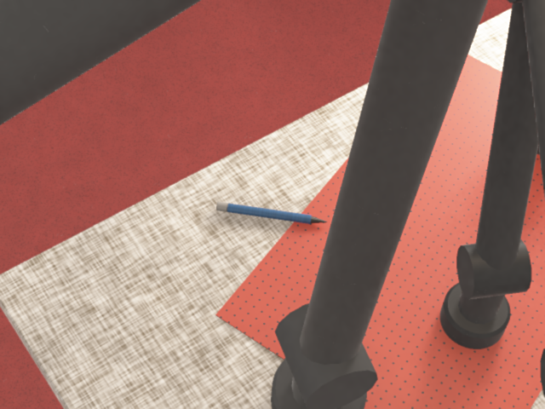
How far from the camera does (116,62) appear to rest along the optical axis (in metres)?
2.710

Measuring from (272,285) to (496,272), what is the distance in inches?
10.99

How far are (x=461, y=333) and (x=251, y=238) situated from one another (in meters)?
0.281

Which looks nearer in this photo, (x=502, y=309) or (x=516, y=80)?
(x=516, y=80)

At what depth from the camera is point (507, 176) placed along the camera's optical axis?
104.1cm

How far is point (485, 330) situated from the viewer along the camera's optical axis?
1200mm

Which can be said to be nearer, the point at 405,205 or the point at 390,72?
the point at 390,72

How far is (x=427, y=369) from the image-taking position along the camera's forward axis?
1.207m

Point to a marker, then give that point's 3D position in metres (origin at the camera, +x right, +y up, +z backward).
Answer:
(267, 213), at (-0.006, -0.011, -1.309)

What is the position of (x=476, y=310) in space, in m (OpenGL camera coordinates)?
(0.229, -0.119, -1.183)

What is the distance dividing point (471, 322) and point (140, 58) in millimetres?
1698

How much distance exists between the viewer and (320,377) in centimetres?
103.5

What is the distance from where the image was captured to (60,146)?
2.548 meters

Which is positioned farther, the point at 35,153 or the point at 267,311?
the point at 35,153

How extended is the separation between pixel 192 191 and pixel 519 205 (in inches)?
17.56

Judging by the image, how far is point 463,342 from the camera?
1.215 metres

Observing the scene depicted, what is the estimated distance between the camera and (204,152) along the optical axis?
2555 mm

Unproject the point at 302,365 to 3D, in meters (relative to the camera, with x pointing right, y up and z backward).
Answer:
(0.030, -0.160, -1.053)
